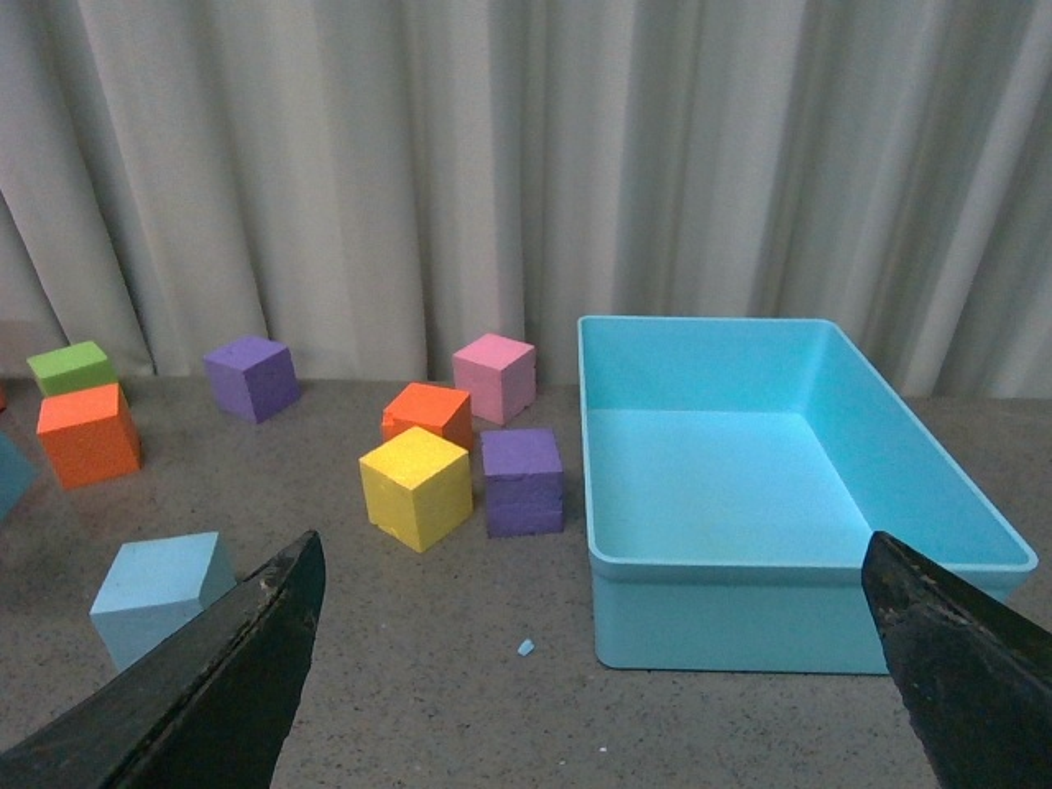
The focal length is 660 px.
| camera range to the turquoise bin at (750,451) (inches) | 23.7 |
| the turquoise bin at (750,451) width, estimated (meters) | 0.280 |
